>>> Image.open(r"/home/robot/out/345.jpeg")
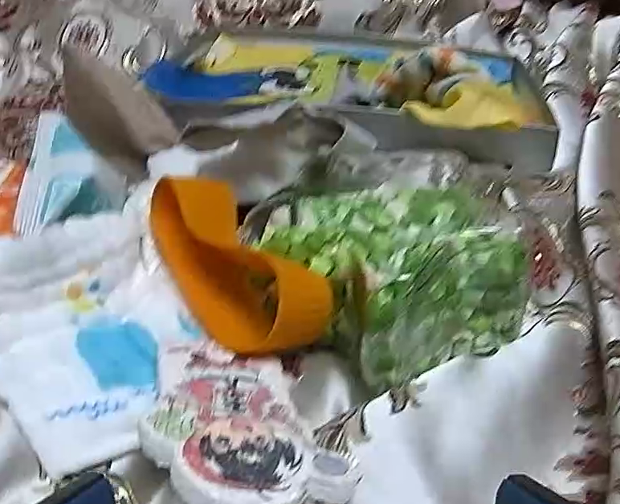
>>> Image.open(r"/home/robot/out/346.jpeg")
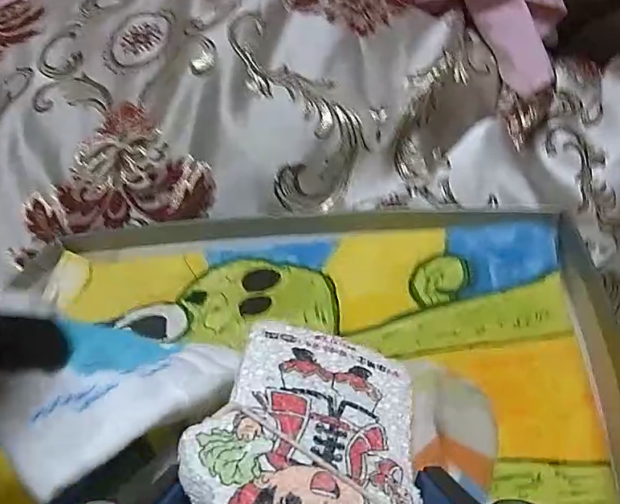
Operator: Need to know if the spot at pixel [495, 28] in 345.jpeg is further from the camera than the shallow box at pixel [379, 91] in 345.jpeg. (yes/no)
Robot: Yes
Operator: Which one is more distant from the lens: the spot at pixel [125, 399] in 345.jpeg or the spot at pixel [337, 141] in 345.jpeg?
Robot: It's the spot at pixel [337, 141] in 345.jpeg.
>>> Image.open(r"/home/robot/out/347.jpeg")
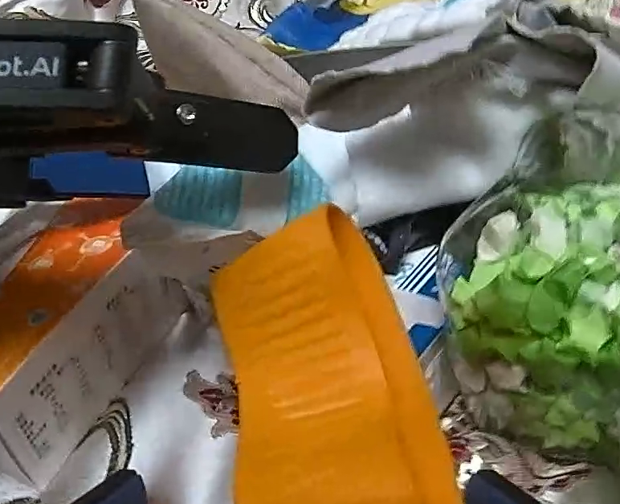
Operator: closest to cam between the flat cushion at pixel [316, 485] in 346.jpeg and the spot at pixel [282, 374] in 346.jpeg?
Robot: The flat cushion at pixel [316, 485] in 346.jpeg.
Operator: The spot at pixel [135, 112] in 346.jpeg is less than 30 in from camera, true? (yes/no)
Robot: Yes
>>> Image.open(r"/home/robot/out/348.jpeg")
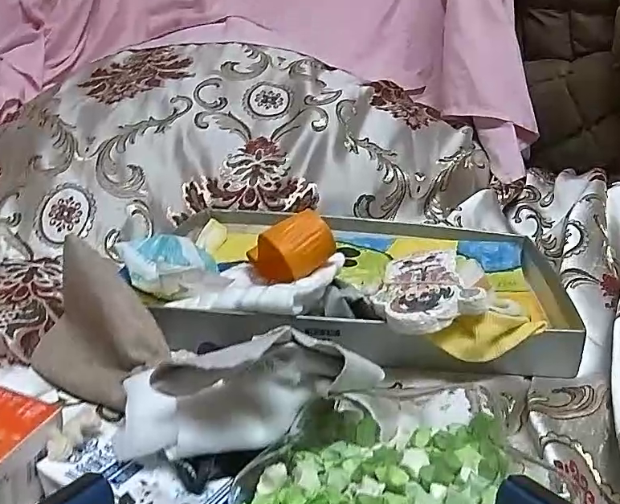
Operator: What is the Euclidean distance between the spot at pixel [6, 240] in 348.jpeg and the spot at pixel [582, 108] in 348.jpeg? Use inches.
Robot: It comes to 28.8 in.
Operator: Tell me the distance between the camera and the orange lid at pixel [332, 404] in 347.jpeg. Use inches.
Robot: Close to 5.3 in.
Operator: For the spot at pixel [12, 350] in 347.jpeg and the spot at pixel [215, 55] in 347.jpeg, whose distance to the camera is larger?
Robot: The spot at pixel [215, 55] in 347.jpeg, it's more distant.
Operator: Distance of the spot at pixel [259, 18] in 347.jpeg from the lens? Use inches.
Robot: Roughly 19.9 in.
